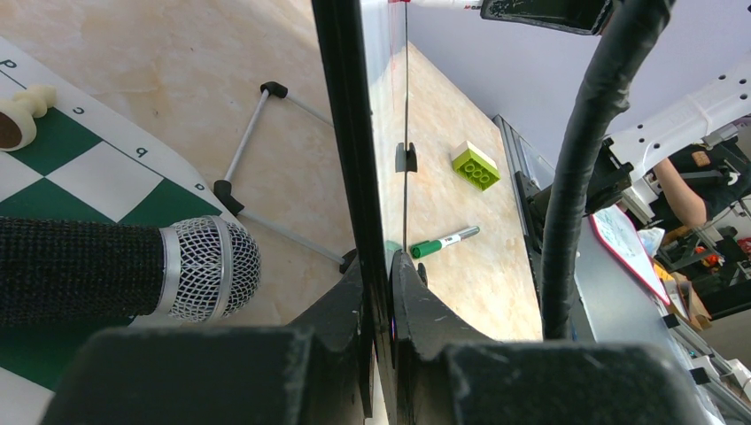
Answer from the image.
If the picture were mirrored top-to-bottom, would the pawn then sit nearer the bottom edge than the microphone? yes
If this image were displayed mirrored, would the microphone show up on the left or right half? right
Starting at the middle of the photo, does the path to the microphone head away from or towards the right border? away from
